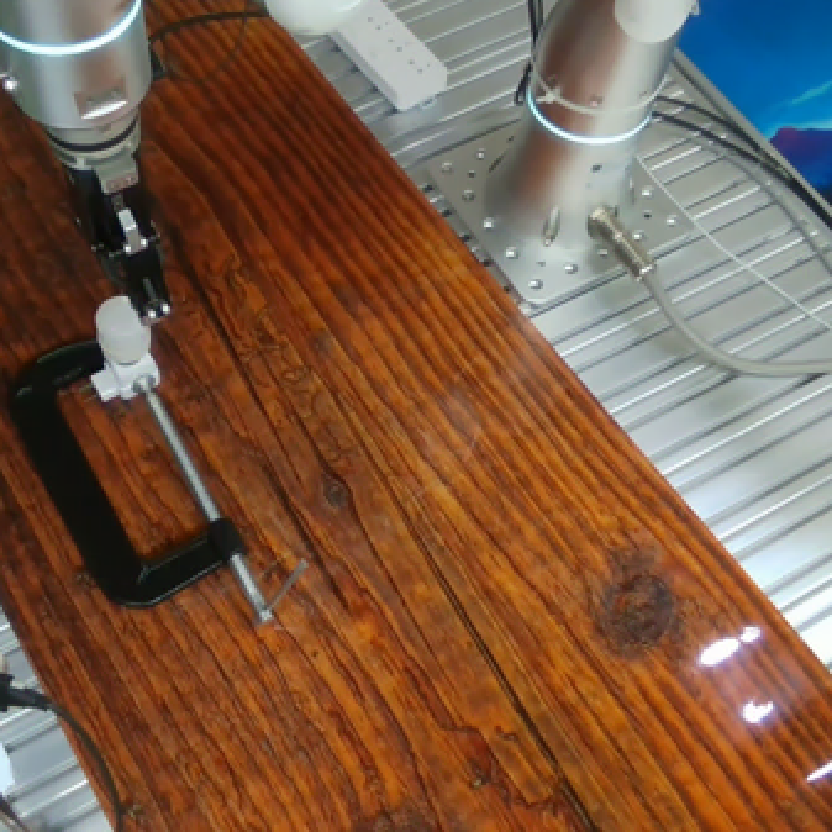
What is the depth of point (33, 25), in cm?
69.0
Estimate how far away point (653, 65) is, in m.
1.034
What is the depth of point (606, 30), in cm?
99.4
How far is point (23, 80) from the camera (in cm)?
74.1
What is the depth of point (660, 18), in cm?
97.8
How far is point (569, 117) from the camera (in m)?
1.092
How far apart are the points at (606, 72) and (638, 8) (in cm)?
8.3
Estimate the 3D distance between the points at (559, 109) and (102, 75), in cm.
51.9
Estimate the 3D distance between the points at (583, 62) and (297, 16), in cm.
45.4
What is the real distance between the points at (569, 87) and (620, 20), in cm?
9.7
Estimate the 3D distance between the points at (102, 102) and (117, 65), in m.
0.029
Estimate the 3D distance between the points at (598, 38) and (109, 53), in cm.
48.0
